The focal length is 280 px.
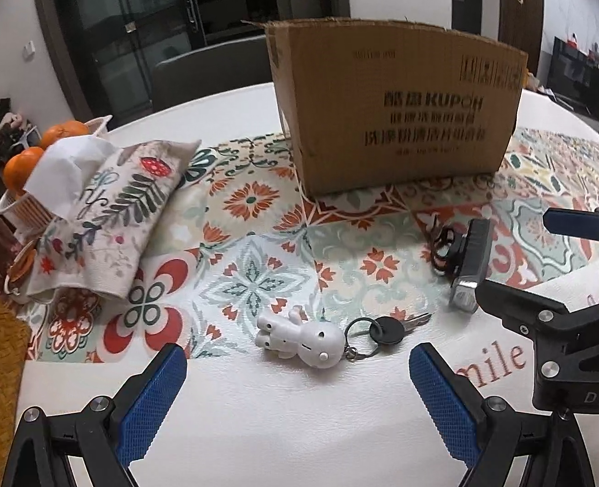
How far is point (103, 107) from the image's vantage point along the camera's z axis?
1.215 metres

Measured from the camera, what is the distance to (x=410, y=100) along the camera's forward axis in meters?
0.188

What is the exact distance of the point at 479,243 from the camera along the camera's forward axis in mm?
164

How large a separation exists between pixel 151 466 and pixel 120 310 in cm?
12.7

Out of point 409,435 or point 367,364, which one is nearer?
point 409,435

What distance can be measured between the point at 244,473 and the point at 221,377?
0.061m

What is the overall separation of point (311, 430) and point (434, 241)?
0.525 ft

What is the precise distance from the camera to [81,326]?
0.601ft

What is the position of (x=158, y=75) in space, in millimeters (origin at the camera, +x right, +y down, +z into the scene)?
(-353, -437, 559)

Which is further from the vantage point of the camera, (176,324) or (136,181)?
(136,181)

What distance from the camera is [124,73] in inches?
43.87

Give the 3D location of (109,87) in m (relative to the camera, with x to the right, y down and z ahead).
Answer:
(-1.065, -0.915, 1.145)

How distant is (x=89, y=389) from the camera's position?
14.5 cm

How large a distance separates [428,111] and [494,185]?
4.84 inches

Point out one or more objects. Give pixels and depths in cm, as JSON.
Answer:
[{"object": "white figurine keychain", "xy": [301, 340], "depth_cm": 14.1}, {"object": "open cardboard box", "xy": [397, 107], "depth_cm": 19.2}, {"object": "floral tissue pouch", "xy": [114, 212], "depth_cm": 19.6}, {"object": "black-headed key", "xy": [390, 329], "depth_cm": 15.6}]

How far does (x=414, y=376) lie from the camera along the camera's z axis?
0.101 meters

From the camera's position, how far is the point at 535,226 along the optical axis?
205 mm
